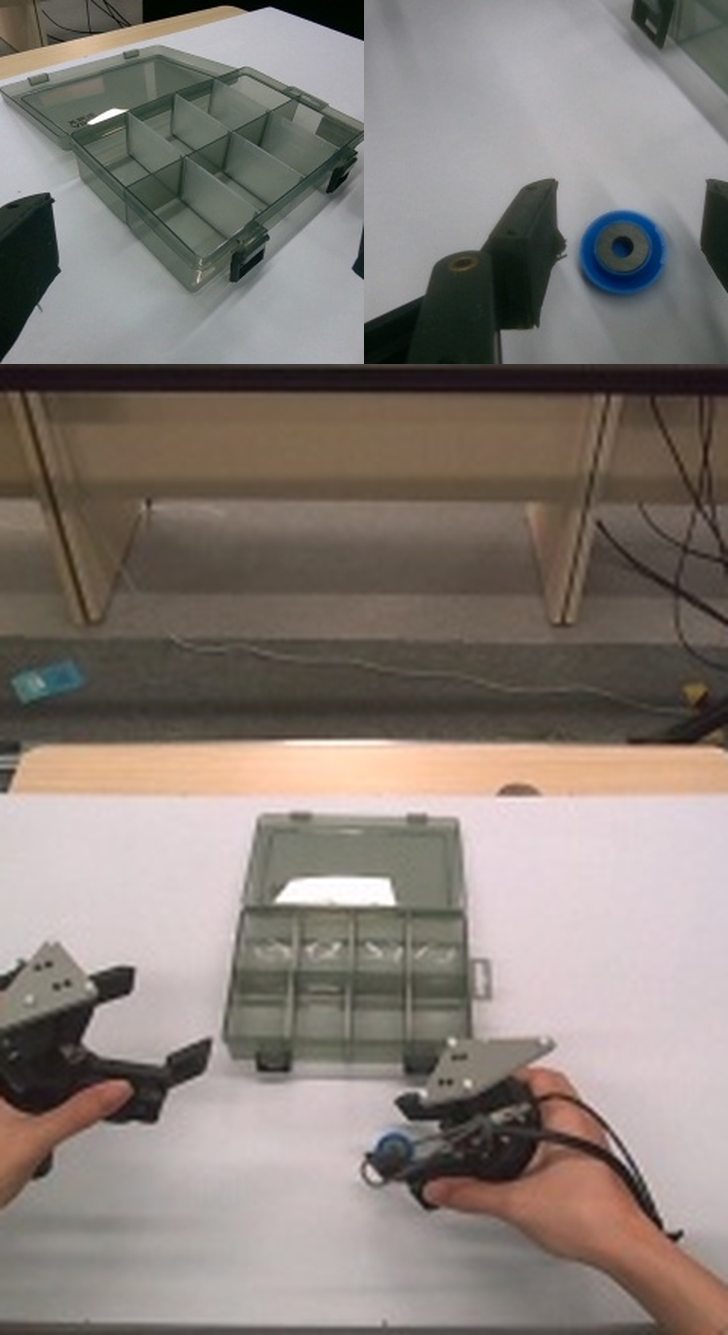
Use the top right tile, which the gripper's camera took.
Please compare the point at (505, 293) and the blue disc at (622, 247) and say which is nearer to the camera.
The point at (505, 293)

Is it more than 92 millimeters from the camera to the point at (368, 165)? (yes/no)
Yes

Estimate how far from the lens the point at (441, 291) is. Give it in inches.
2.3 inches

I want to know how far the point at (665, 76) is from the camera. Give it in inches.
6.0 inches

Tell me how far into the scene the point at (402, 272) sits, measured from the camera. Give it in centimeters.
13.2 centimeters

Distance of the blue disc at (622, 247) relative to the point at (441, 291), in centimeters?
6.7 centimeters

